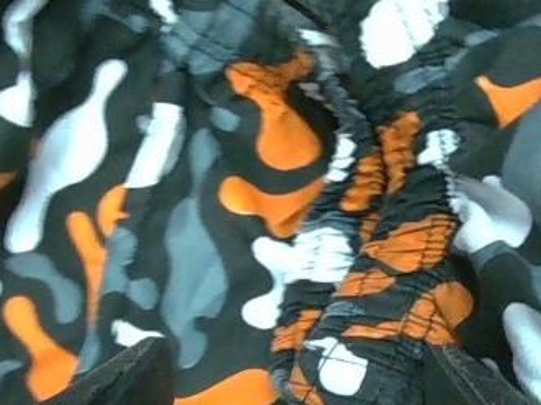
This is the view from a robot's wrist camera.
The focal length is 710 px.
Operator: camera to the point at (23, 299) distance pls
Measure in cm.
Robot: That's 20.7 cm.
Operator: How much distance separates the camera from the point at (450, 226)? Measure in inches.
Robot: About 6.2 in from the camera.
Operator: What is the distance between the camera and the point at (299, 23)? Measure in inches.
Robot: Roughly 7.5 in from the viewpoint.
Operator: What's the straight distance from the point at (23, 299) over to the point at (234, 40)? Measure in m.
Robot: Looks like 0.095 m.
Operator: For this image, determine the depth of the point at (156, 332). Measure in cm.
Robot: It's about 21.7 cm away.
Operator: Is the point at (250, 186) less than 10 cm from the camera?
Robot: no
